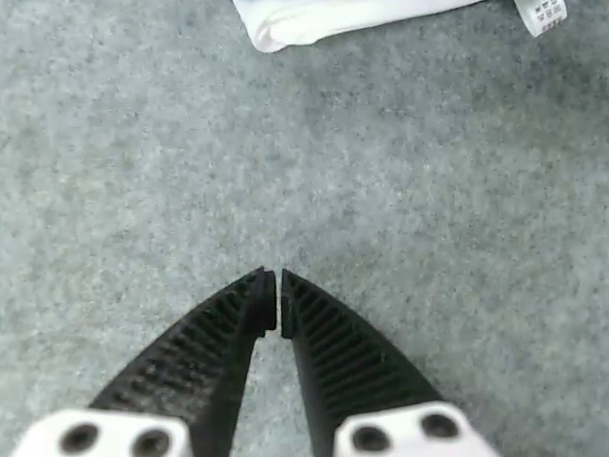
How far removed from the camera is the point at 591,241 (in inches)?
5.45

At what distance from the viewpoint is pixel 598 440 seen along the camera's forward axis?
12.9cm

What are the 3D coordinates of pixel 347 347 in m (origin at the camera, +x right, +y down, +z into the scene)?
(0.010, 0.027, 0.101)

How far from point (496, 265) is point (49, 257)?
0.15 meters

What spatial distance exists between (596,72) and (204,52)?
0.14 m

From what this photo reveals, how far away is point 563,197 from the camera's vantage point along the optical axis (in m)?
0.14

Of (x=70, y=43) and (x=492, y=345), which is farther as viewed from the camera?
(x=70, y=43)

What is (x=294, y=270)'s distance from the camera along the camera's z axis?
0.469ft

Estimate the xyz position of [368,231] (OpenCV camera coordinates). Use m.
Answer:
(0.021, 0.001, 0.143)

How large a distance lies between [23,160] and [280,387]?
118 mm

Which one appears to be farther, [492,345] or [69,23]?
[69,23]

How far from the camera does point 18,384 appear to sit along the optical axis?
0.469 feet

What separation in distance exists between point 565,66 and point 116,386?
163 millimetres

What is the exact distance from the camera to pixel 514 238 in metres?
0.14

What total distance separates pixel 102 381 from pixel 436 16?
16.6cm

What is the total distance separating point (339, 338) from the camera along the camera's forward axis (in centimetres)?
10.4

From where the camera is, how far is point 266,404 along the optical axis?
0.447ft

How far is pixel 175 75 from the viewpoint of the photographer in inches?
6.16

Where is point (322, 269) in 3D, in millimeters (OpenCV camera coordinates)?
(6, 13, 142)

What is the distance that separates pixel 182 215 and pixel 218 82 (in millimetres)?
49
